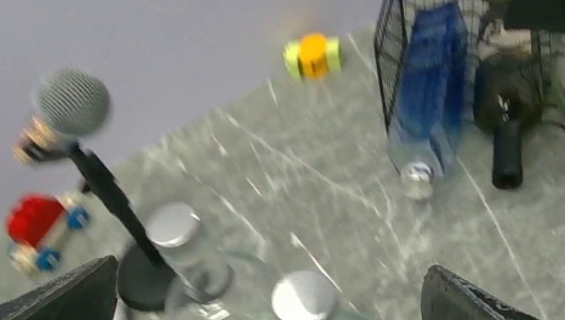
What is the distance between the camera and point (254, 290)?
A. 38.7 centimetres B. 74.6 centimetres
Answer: A. 38.7 centimetres
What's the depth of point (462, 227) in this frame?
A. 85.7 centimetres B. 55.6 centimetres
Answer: B. 55.6 centimetres
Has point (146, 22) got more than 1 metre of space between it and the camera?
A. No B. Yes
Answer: A. No
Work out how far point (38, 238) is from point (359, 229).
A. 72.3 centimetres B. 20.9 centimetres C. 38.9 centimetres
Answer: C. 38.9 centimetres
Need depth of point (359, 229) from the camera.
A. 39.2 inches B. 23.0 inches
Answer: B. 23.0 inches
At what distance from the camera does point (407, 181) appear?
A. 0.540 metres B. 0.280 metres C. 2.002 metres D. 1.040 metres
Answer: A. 0.540 metres
